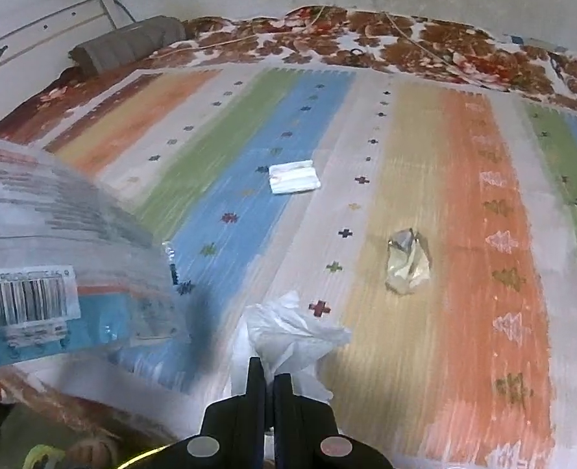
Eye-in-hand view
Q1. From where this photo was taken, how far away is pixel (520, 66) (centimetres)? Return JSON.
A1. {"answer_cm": 89.2}

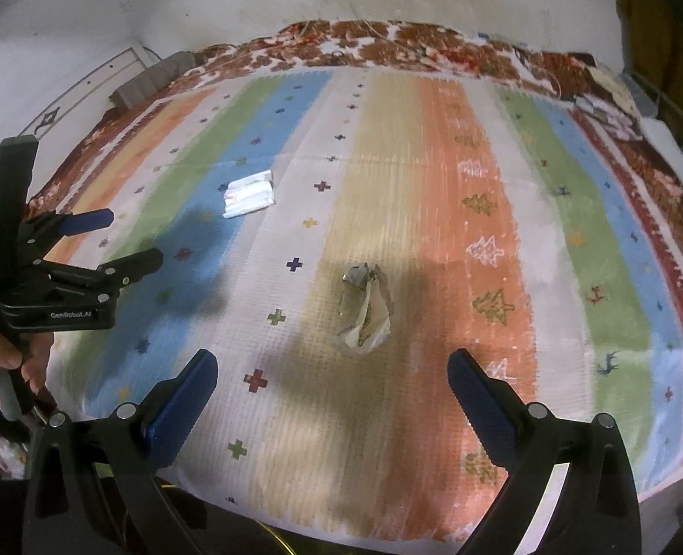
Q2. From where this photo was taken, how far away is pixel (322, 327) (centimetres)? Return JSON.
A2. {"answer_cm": 23.8}

